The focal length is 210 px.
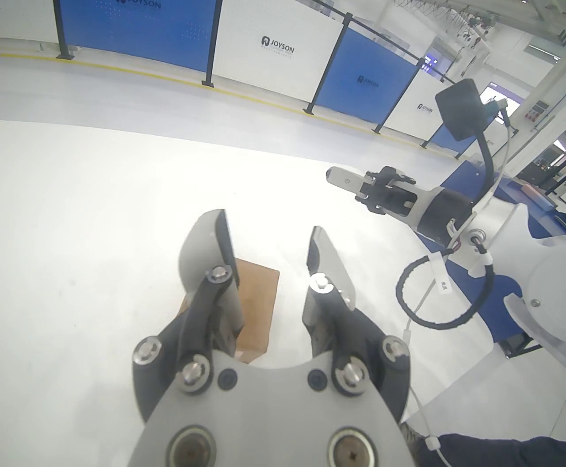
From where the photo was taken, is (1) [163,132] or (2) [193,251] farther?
(1) [163,132]

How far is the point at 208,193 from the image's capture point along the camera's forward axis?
0.40 m

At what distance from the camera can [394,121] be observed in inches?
144.17

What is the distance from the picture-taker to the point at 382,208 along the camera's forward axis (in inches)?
9.62

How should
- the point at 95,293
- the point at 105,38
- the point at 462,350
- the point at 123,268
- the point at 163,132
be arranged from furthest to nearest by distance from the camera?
the point at 105,38 → the point at 163,132 → the point at 462,350 → the point at 123,268 → the point at 95,293

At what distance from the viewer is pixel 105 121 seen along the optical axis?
58.80 inches

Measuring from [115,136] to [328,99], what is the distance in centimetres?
341.2

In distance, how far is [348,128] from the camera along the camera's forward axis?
3337 millimetres

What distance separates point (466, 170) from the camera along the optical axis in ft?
1.76

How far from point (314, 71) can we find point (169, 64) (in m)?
1.84

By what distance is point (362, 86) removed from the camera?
3042 millimetres

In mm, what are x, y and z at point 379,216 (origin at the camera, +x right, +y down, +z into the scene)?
(282, -47, 564)

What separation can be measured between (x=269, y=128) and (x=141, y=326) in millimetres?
2447

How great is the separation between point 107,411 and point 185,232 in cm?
22.1

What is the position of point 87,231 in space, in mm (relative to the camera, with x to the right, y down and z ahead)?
(-248, -2, 270)

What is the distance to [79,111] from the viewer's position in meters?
1.47

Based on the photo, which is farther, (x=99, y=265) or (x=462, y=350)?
(x=462, y=350)

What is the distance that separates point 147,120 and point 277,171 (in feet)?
5.65

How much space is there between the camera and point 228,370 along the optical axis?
0.06 m

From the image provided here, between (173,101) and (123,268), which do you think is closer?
(123,268)

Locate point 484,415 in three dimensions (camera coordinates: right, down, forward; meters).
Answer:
(1.037, 0.899, 0.903)

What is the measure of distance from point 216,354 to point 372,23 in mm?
4655

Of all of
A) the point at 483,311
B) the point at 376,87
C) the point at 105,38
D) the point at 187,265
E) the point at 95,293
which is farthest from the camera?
the point at 376,87
